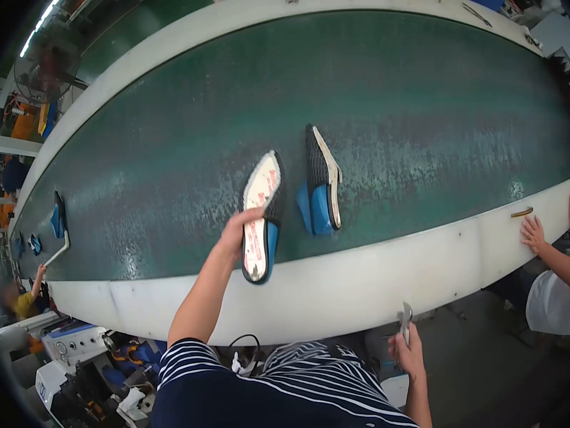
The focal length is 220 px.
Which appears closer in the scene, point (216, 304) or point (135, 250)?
point (216, 304)

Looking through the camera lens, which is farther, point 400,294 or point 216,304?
point 400,294

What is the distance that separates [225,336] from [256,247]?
386mm

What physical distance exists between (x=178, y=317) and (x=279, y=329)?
30.9cm

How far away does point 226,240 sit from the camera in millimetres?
408

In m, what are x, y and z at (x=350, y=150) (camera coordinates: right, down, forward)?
(0.177, -0.174, 0.568)

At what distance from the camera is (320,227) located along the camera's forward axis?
1.746 ft

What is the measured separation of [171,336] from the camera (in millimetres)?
327

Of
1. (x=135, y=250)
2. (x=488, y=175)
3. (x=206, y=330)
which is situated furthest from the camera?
(x=135, y=250)

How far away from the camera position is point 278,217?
43.0 cm

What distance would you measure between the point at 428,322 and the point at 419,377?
3.918ft

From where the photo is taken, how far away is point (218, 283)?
39.2cm

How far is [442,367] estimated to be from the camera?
4.612 ft

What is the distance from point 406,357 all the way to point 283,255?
1.451 ft

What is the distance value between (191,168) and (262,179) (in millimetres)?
339

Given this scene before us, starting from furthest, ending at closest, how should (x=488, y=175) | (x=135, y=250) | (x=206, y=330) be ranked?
1. (x=135, y=250)
2. (x=488, y=175)
3. (x=206, y=330)

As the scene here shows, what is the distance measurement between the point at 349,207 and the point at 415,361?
43.7 centimetres

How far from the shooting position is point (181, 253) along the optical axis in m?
0.646

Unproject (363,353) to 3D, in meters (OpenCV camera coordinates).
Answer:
(0.212, 0.393, 0.497)

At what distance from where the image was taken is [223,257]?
0.405 m

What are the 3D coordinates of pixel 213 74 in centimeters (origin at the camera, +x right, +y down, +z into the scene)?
(-26.3, -48.9, 63.1)

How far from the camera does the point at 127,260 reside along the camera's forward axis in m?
0.700
